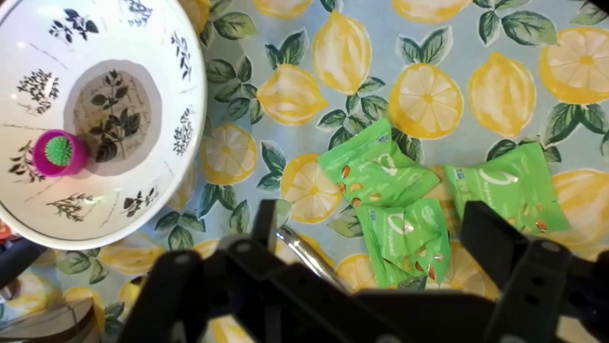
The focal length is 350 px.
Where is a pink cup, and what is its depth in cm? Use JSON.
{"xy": [79, 156], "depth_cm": 44.3}
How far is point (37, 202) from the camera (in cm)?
44.2
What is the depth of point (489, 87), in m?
0.35
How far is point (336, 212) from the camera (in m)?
0.39
